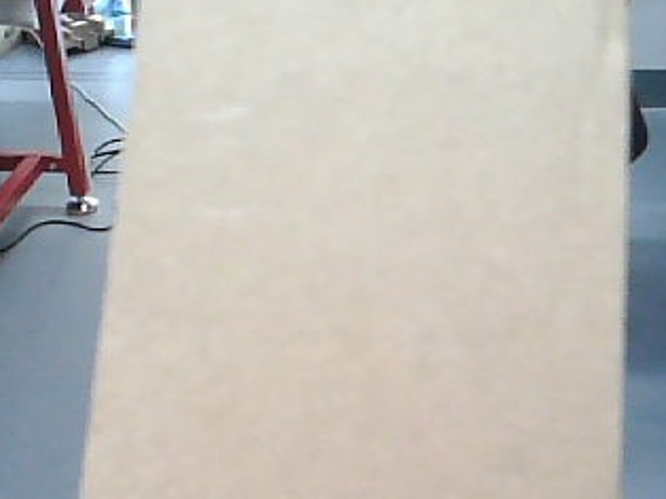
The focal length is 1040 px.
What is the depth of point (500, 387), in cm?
8.5
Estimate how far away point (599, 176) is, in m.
0.09
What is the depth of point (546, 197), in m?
0.09
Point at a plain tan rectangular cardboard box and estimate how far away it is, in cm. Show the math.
Location: (358, 297)
Opposite edges: (95, 375), (621, 386)
Span in the image = √((621 − 95)² + (386 − 375)²) = 526 px
Actual span ≈ 4.4 cm
Distance from the camera = focal length × actual span / span in the image = 1040 × 4.4 / 526 = 8.7 cm
